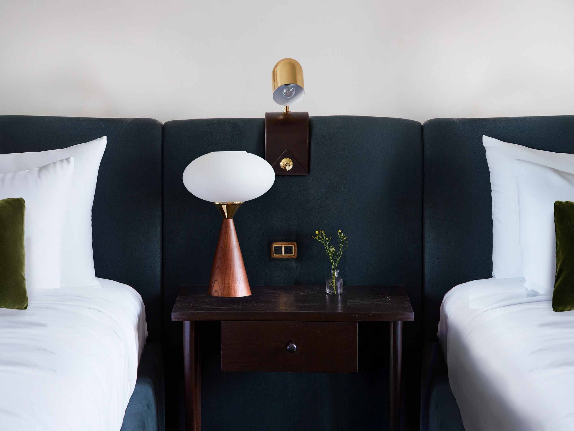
1. What would you say the width of the brass wall sconce is?
A) 0.16 metres
B) 0.05 metres
C) 0.03 metres
D) 0.09 metres
A
2. How far off is the brass wall sconce from whoever took this picture?
A) 2.09 metres
B) 1.05 metres
A
3. What length does the green flower stem @ (332,250) have?
A) 0.13 metres
B) 0.23 metres
B
